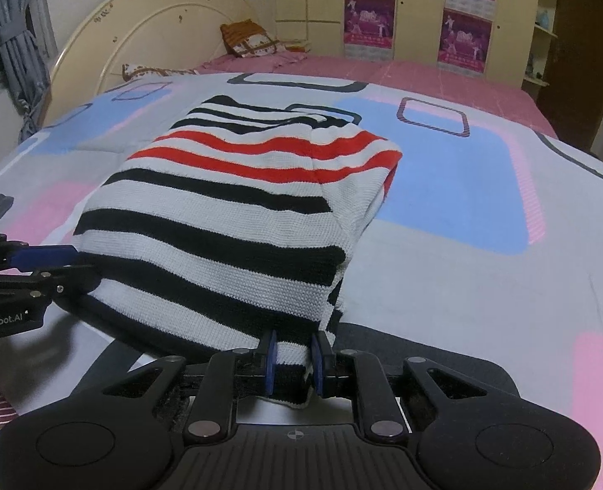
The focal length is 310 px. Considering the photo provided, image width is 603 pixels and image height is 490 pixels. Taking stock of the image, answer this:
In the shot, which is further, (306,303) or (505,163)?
(505,163)

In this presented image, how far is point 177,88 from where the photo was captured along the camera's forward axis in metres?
0.524

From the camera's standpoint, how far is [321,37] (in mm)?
2178

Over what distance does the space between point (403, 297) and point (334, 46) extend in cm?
264.0

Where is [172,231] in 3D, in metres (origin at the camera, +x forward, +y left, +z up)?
(0.172, 0.076, 0.008)

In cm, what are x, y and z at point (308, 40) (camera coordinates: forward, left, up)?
(222.4, -6.5, 173.6)

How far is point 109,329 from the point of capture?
16.9 centimetres

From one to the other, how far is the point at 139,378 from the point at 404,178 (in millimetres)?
277

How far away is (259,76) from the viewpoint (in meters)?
0.545

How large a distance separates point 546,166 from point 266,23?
8.078 ft

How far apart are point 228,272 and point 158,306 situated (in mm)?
45

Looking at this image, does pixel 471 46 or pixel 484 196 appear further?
pixel 471 46

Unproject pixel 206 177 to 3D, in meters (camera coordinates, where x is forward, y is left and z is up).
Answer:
(0.209, 0.067, 0.048)

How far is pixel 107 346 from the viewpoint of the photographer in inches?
6.32

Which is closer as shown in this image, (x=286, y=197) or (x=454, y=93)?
(x=286, y=197)

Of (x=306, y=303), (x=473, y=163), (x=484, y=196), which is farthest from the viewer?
(x=473, y=163)

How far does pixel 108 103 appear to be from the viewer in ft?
1.684

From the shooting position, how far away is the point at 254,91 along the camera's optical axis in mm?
472

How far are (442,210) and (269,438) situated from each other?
248 millimetres

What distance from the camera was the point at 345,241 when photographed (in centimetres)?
15.8

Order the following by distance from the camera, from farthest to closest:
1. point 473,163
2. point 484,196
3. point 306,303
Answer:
point 473,163, point 484,196, point 306,303

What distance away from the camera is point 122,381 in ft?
0.229

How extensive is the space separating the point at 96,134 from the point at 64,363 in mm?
397
